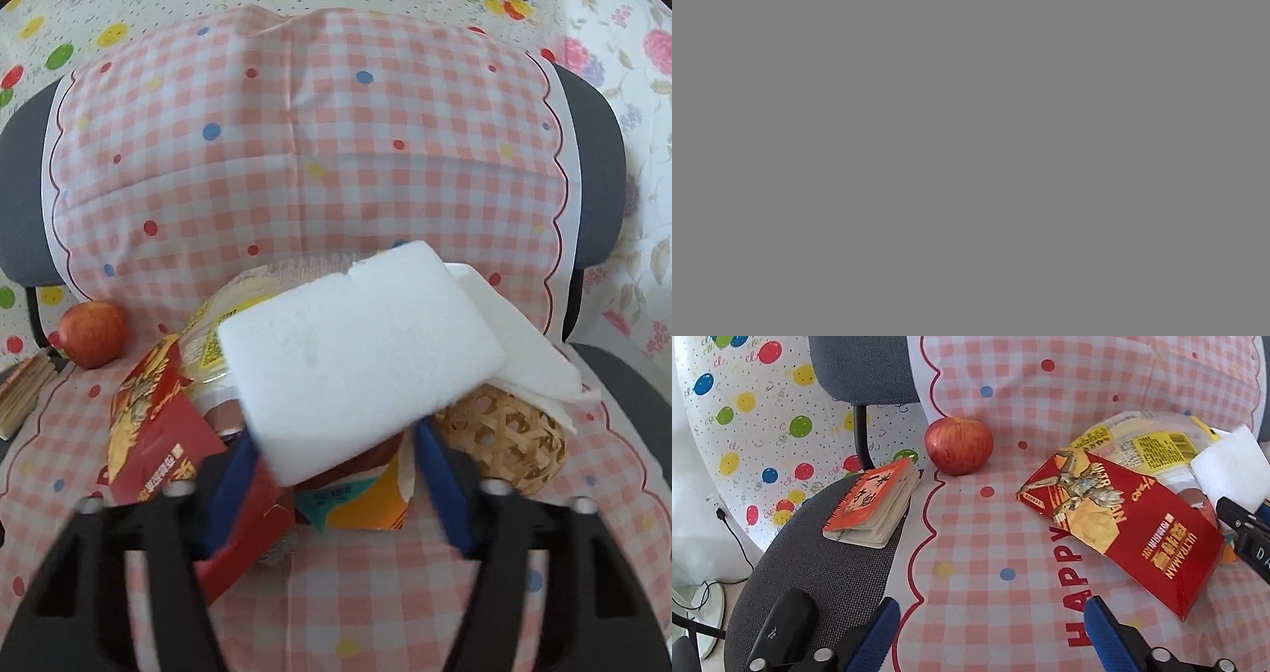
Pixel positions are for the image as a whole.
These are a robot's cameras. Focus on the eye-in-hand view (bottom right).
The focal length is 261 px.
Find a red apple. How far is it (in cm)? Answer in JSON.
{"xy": [959, 447], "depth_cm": 27.1}
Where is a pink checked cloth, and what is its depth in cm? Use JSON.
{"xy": [1032, 383], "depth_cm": 26.0}
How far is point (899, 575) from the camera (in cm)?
20.4
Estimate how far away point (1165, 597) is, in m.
0.155
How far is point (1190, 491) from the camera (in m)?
0.171
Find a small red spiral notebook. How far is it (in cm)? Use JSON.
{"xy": [873, 507], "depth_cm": 22.1}
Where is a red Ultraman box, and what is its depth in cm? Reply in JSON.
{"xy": [1129, 530], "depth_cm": 18.0}
